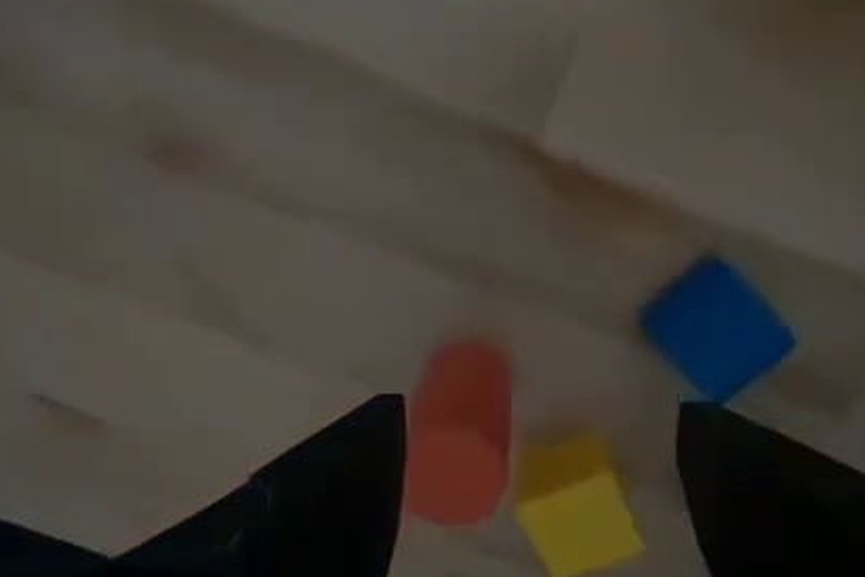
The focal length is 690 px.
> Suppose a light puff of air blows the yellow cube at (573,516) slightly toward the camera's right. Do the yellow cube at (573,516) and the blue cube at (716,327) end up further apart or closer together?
Closer together.
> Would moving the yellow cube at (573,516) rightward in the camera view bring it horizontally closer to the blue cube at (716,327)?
Yes.
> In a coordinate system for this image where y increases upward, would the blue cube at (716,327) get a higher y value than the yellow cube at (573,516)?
Yes.
